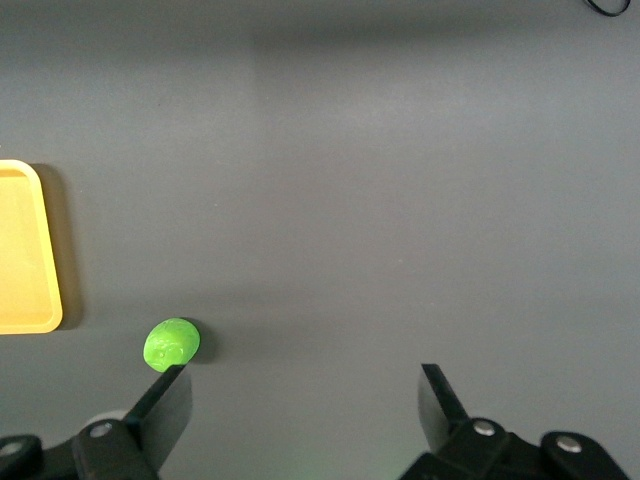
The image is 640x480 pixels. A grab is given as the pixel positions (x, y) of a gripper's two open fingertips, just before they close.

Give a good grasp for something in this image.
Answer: [[143, 333], [199, 352]]

